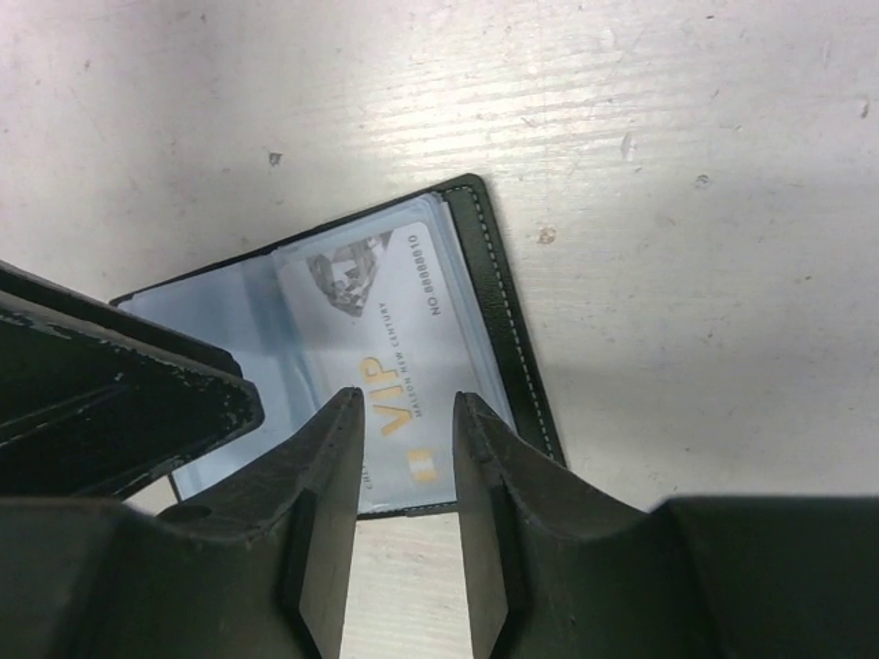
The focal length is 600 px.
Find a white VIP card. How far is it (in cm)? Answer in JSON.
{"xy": [364, 287], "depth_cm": 18.7}
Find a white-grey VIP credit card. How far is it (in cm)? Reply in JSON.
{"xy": [339, 312], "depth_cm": 19.1}
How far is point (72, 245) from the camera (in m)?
0.240
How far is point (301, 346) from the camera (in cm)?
19.9
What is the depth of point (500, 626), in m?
0.072
